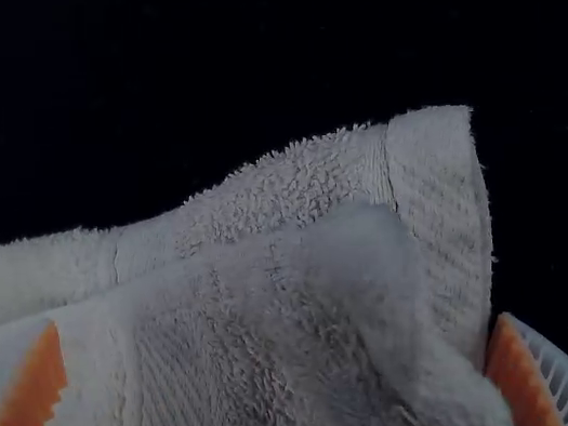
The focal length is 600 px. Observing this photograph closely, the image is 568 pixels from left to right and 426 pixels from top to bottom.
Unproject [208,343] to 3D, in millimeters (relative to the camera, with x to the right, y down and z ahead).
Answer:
(-16, 28, 124)

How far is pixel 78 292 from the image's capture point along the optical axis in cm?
14.5

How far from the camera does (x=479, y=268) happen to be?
0.108 metres

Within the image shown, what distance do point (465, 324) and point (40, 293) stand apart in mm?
109

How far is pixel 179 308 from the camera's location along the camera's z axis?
0.129m

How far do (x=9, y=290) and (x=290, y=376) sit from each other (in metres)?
0.089

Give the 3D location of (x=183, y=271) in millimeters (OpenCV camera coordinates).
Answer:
(-23, 13, 133)

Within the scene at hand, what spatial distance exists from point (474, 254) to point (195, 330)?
0.199 ft

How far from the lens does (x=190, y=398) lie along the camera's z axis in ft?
0.403

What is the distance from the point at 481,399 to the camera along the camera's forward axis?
0.098m

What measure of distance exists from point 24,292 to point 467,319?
11.6 cm

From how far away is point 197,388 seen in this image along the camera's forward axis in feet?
0.403

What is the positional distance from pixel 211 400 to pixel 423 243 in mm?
55

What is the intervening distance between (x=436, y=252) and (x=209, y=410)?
2.28 inches

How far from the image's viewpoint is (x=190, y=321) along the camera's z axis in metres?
0.127

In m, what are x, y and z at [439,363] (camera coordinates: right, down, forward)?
(0.028, 0.027, 0.102)

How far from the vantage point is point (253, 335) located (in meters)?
0.120

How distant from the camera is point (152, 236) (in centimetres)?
14.0
